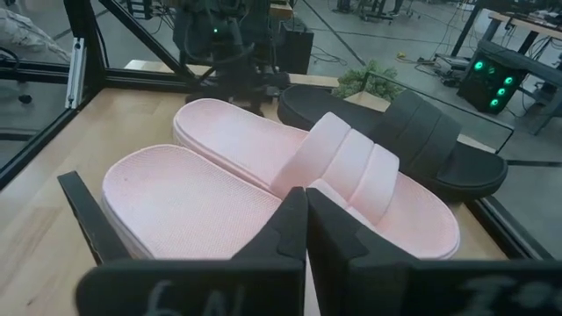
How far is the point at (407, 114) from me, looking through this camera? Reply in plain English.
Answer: The range from the camera to the point at (407, 114) is 0.269 m.
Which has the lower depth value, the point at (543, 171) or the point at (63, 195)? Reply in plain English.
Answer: Between the point at (63, 195) and the point at (543, 171), the nearer to the camera turns out to be the point at (63, 195).
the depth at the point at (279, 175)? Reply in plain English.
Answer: Relative to the camera, the point at (279, 175) sits at a depth of 0.194 m.
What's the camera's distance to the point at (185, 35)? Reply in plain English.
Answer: From the viewpoint of this photo, the point at (185, 35) is 0.404 m away.
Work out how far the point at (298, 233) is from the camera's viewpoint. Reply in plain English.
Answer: Relative to the camera, the point at (298, 233) sits at a depth of 0.070 m.
